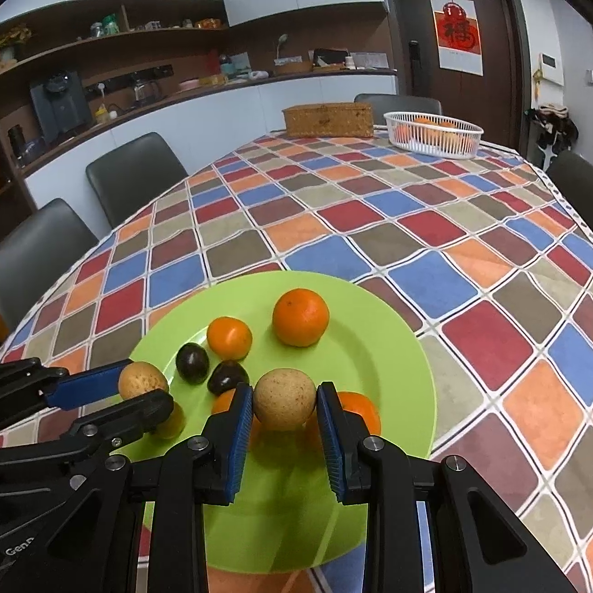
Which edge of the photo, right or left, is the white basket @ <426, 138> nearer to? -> right
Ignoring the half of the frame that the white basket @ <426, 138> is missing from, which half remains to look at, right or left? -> right
